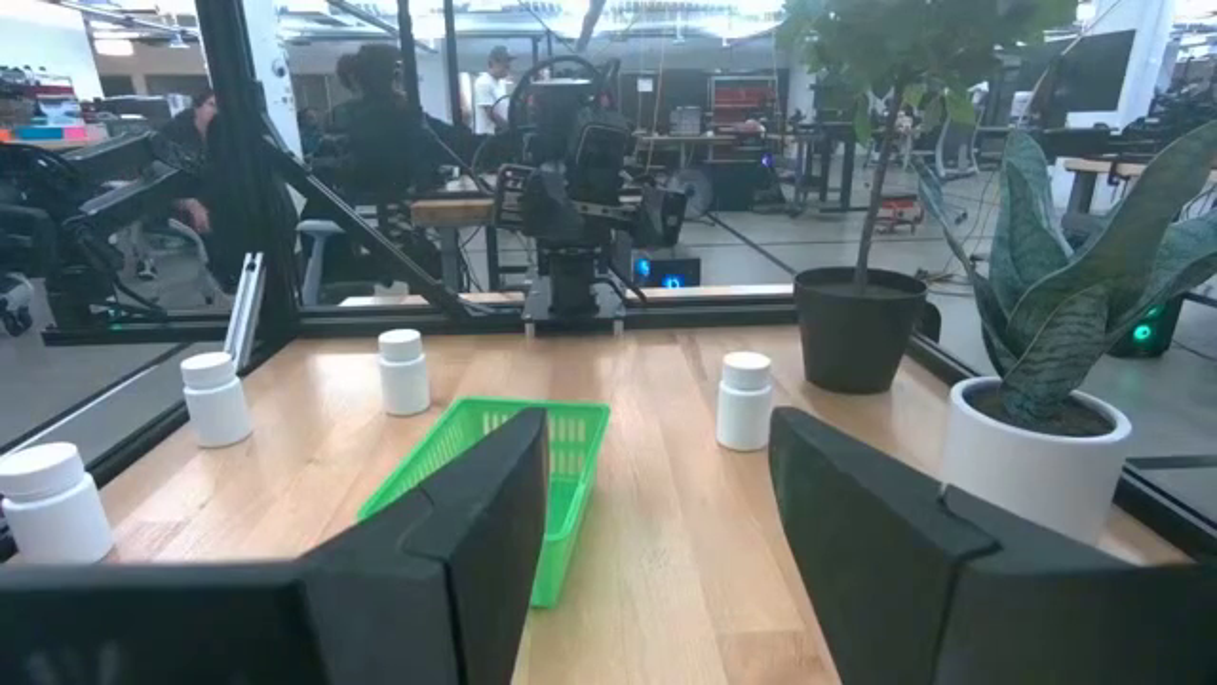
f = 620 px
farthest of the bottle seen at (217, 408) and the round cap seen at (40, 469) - The bottle.
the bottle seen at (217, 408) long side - 0.075 metres.
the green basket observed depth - 0.428 metres.
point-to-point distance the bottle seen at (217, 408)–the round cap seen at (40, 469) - 0.154 metres.
